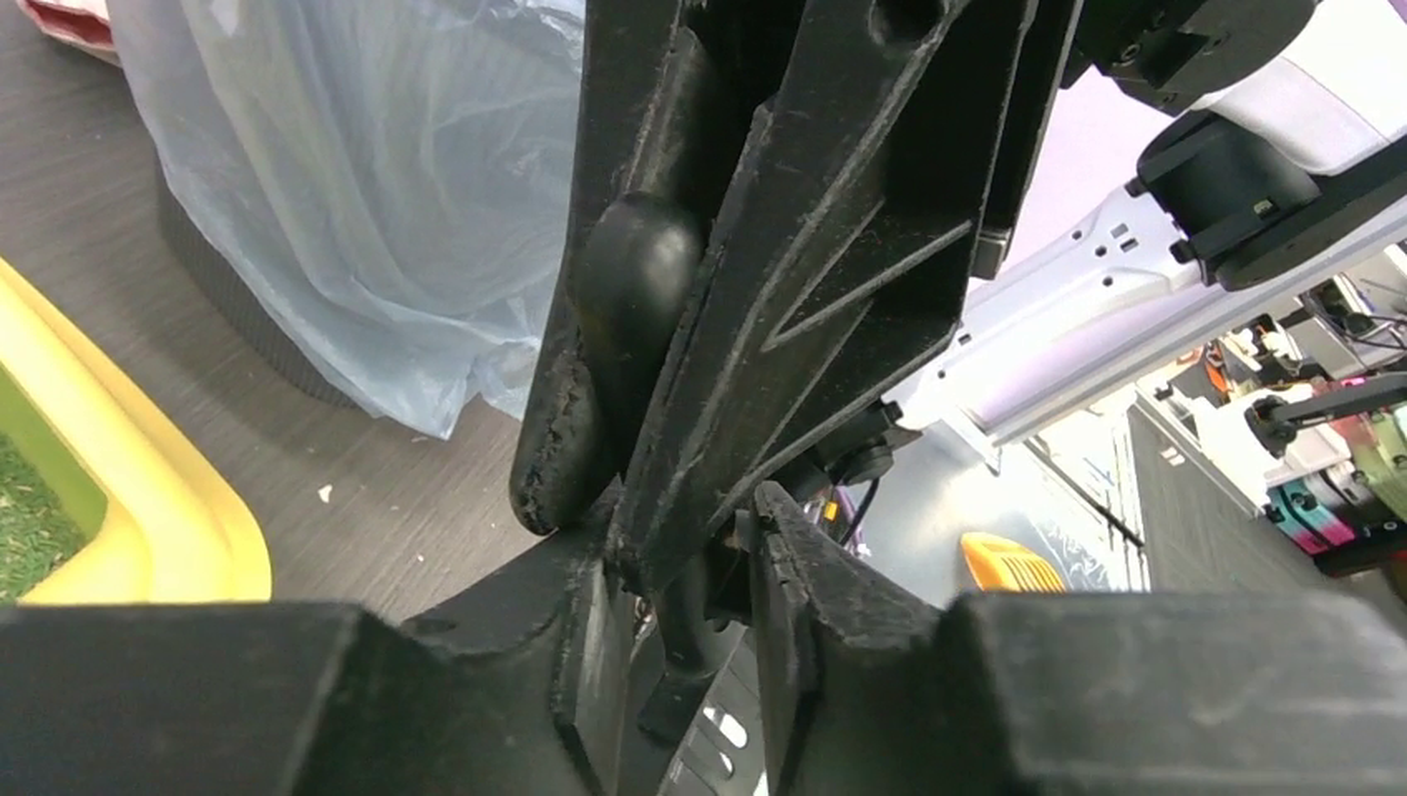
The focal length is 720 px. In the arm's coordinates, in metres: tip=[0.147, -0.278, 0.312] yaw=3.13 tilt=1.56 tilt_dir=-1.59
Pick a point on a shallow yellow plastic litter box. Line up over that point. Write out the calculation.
Shallow yellow plastic litter box: at (173, 551)
Where the gripper would land: (691, 488)
Error right in the picture ≈ -0.099 m
Error up in the picture ≈ 0.040 m (measured in the arm's xy plane; from this camera angle, the point appears below the landing spot)
Picture right, in the arm's axes = (cos(yaw), sin(yaw)) = (cos(3.13), sin(3.13)) = (-1.000, 0.012)
Picture up, in the arm's axes = (-sin(yaw), cos(yaw)) = (-0.012, -1.000)
Move = error right · picture right + error up · picture up = -0.099 · (-1.000, 0.012) + 0.040 · (-0.012, -1.000) = (0.099, -0.041) m
New position = tip + move = (0.147, -0.278) + (0.099, -0.041) = (0.246, -0.319) m
Distance to move = √(0.099² + (-0.041)²) = 0.107 m
Lined up already (within 0.02 m)? 0.107 ≥ 0.02, so no
